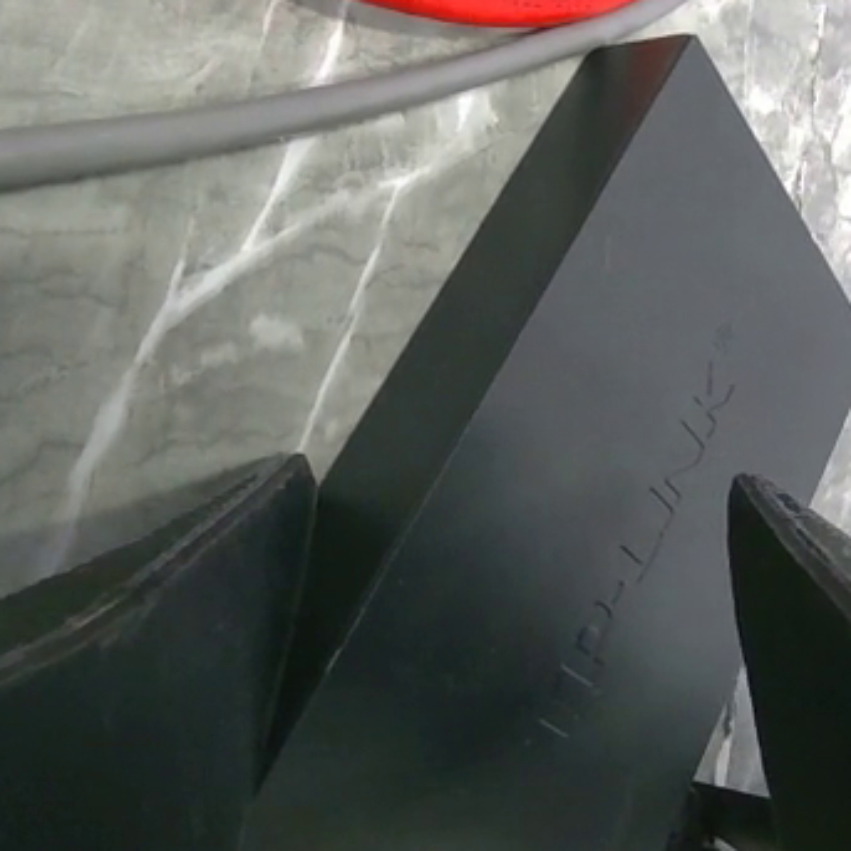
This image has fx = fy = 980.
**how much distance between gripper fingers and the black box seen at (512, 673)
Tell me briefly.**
Close to 31 mm.

